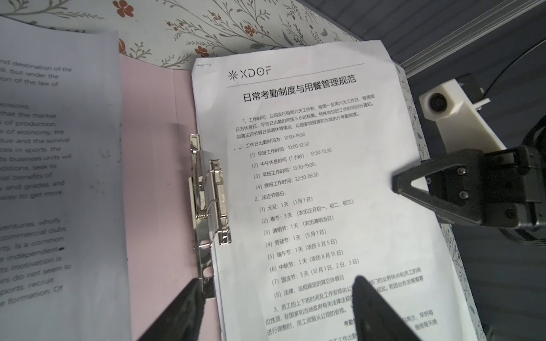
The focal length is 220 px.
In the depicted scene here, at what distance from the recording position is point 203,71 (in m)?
0.225

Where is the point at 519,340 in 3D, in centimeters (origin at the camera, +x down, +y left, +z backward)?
(39.5, -61.3, -53.4)

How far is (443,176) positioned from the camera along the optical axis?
21.8 centimetres

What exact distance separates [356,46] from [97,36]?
0.244 m

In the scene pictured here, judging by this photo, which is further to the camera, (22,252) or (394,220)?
(394,220)

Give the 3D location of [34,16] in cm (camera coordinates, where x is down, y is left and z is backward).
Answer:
(-10.7, 17.7, -16.3)

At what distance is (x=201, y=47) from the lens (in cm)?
24.3

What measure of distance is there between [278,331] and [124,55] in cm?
26.3

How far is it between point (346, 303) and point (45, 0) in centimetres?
33.8

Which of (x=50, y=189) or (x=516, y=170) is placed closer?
(x=50, y=189)

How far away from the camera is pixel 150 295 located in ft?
0.542

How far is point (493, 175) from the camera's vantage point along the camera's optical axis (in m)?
0.198

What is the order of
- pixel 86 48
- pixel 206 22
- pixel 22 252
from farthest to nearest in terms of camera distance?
pixel 206 22, pixel 86 48, pixel 22 252

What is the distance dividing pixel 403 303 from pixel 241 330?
14.4 cm

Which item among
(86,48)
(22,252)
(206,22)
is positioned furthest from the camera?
(206,22)

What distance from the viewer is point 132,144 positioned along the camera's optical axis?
0.592ft

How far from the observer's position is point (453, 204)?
19.7cm

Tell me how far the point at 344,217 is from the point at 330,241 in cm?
2.4

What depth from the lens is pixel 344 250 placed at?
201mm

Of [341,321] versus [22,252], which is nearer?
[22,252]

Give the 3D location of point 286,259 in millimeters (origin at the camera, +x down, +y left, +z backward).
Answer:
(75, -13, -199)

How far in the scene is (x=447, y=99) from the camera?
218 millimetres

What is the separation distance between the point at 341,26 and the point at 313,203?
1.595 feet
